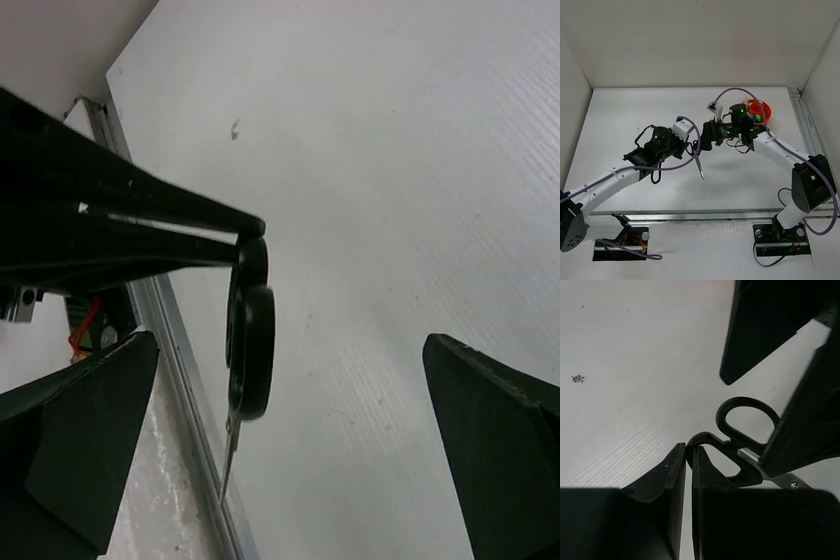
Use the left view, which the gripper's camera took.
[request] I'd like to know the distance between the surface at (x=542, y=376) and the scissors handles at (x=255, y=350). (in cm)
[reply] 19.9 cm
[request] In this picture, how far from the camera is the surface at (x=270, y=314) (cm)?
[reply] 13.5 cm
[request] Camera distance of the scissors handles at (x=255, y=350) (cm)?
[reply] 13.3 cm
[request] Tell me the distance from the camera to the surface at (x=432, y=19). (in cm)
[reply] 34.1 cm
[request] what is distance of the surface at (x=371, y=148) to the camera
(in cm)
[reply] 35.2 cm
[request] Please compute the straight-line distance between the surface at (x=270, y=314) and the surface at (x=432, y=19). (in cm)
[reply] 31.5 cm
